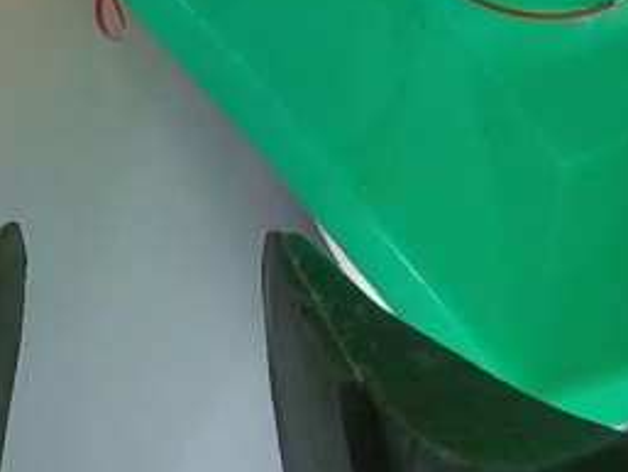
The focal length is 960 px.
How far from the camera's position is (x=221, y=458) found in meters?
0.250

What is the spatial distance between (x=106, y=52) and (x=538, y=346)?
12.1 centimetres

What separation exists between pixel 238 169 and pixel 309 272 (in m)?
0.157

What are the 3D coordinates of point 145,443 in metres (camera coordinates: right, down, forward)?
(-0.039, 0.048, 0.224)

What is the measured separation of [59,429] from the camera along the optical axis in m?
0.200

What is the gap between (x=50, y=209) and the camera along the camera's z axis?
20.7 centimetres

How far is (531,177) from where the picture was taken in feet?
0.696

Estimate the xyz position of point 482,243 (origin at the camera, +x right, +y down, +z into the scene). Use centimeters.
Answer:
(3.1, 0.1, 18.8)

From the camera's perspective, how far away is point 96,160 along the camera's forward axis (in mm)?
223

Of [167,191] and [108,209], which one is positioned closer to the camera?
[108,209]

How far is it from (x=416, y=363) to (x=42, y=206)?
13.2 centimetres

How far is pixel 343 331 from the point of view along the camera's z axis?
10.2cm

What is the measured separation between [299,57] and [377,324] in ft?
0.241

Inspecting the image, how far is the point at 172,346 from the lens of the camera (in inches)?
9.37

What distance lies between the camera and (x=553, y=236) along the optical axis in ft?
0.678

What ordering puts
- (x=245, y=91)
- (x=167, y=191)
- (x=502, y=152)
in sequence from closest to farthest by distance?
1. (x=245, y=91)
2. (x=502, y=152)
3. (x=167, y=191)

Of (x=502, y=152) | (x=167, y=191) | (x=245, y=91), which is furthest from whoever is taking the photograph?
(x=167, y=191)

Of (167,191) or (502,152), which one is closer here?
(502,152)

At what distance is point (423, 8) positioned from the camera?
20.7 cm

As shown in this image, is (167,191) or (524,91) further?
(167,191)

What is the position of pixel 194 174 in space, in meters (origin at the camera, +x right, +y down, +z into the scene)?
(-0.032, -0.017, 0.257)

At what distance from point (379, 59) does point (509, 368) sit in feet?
0.200

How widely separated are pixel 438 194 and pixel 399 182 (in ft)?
0.038
